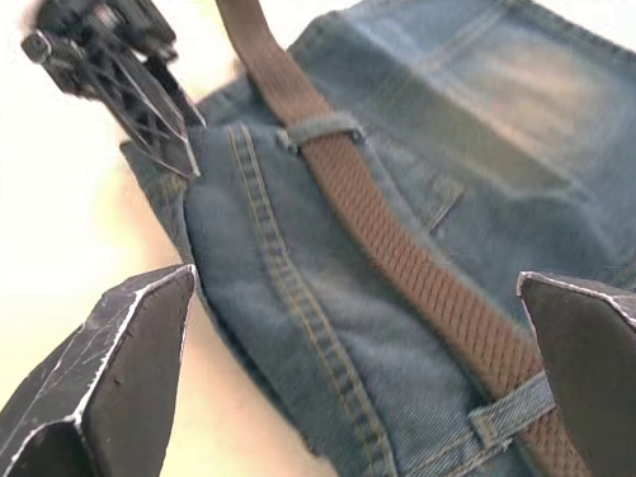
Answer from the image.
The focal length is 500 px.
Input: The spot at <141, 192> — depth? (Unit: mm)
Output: 256 millimeters or so.
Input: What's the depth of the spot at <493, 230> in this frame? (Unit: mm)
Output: Its depth is about 262 millimeters.
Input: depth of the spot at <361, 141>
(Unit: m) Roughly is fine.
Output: About 0.28 meters.
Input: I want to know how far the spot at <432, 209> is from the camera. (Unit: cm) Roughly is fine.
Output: I'd say 27 centimeters.
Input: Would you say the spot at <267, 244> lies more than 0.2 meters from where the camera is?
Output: Yes.
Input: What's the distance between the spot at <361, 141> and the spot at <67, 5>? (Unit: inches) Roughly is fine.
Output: Approximately 6 inches.
